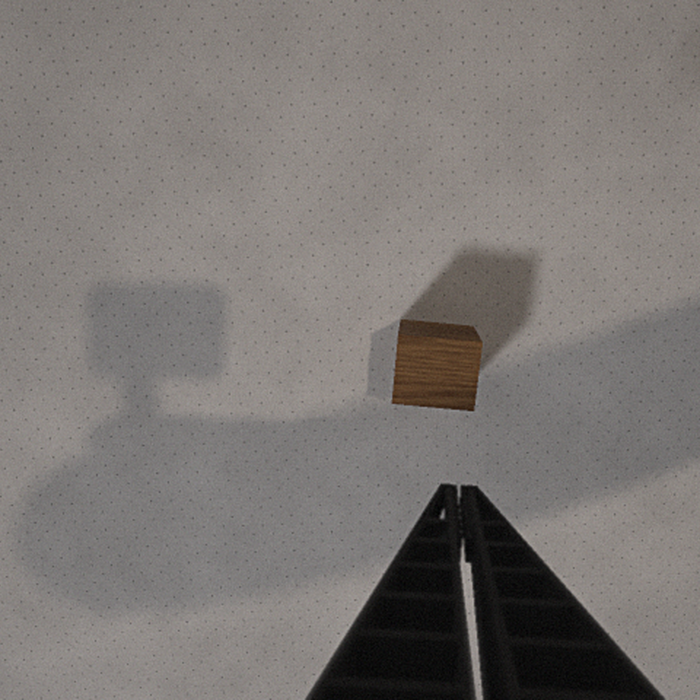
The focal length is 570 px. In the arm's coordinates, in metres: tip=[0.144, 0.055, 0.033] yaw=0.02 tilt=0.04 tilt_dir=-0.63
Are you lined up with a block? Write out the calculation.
Block: at (436, 365)
Spot straight below the gripper: (440, 381)
Gap right in the picture ≈ -0.003 m
Gap up in the picture ≈ 0.008 m
Picture right, in the arm's axes = (cos(yaw), sin(yaw)) = (cos(0.02), sin(0.02)) = (1.000, 0.020)
Picture up, in the arm's axes = (-sin(yaw), cos(yaw)) = (-0.020, 1.000)
Move = gap right · picture right + gap up · picture up = -0.003 · (1.000, 0.020) + 0.008 · (-0.020, 1.000) = (-0.003, 0.008) m
Target = tip + move = (0.144, 0.055) + (-0.003, 0.008) = (0.141, 0.063) m
Distance to move = √((-0.003)² + 0.008²) = 0.009 m
Lined up (within 0.02 m)? 0.009 < 0.02, so yes
